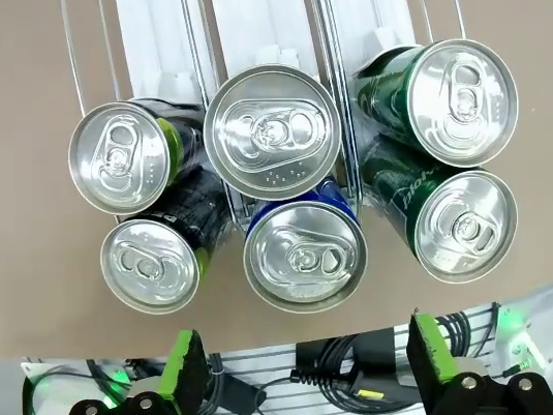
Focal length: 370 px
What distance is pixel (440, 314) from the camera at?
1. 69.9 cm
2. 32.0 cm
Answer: 2
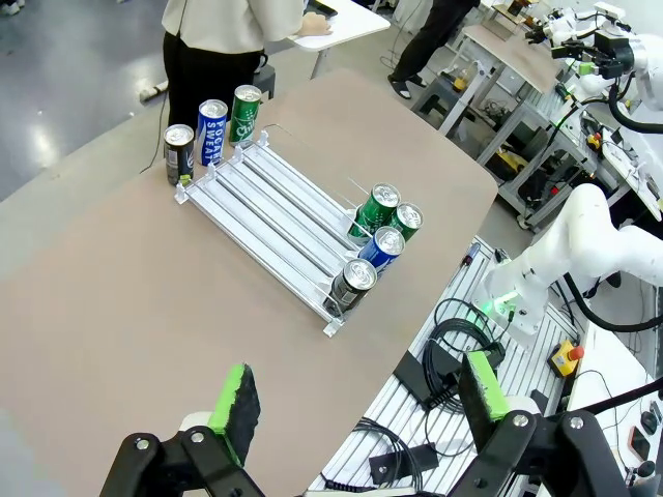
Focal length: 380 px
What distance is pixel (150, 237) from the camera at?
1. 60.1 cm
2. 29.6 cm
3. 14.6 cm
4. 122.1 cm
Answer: 1
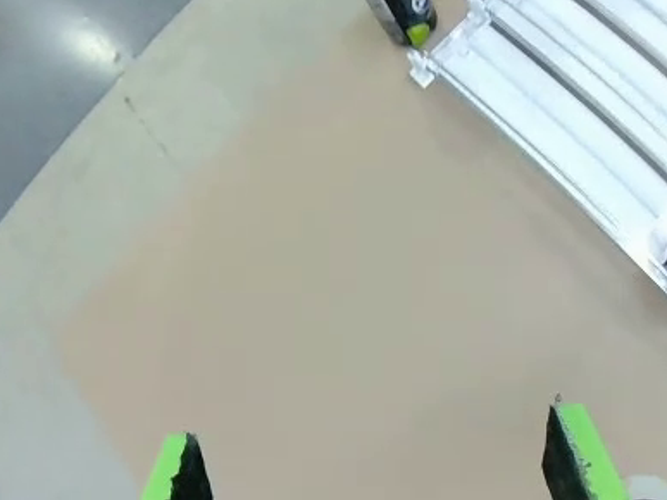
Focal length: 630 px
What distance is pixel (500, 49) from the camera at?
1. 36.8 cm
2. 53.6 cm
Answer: 2
